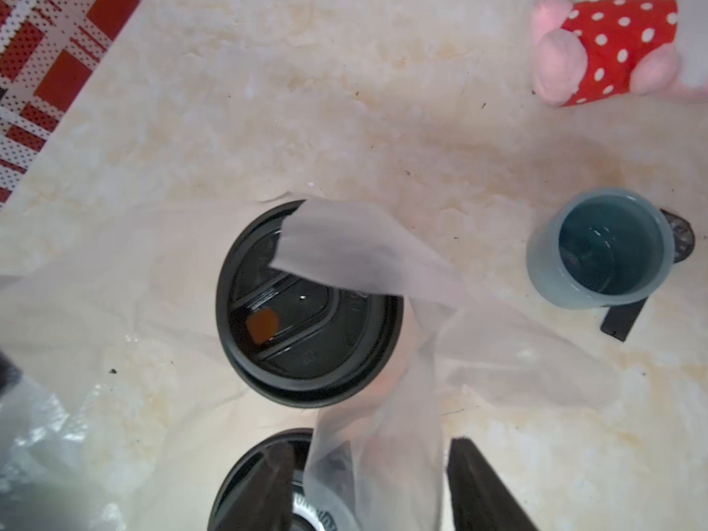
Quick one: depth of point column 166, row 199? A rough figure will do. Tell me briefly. That's 39 cm.
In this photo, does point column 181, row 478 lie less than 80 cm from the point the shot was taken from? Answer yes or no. yes
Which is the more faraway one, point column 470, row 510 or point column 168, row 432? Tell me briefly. Point column 168, row 432 is the more distant one.
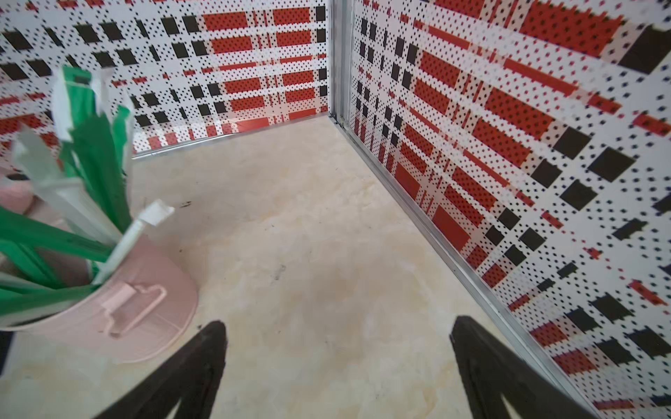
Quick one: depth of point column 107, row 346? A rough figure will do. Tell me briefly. That's 20 cm.
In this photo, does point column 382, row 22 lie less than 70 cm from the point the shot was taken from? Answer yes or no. yes
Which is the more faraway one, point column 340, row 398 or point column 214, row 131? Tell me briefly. Point column 214, row 131 is the more distant one.
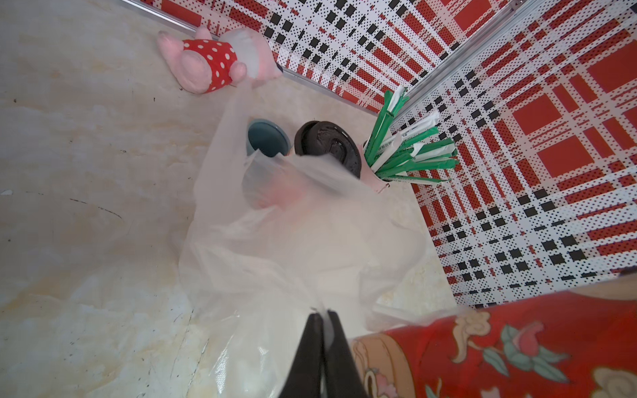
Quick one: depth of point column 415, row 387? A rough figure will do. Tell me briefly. That's 10 cm.
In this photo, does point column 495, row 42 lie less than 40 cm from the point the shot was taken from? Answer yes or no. no
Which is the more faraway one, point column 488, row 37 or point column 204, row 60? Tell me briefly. Point column 488, row 37 is the more distant one.
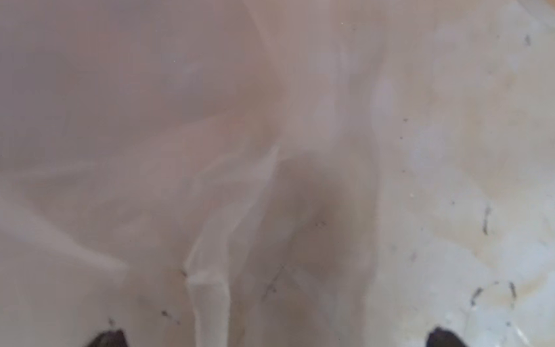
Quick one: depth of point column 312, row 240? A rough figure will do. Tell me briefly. That's 13 cm.
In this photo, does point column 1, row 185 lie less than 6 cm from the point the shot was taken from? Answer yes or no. no
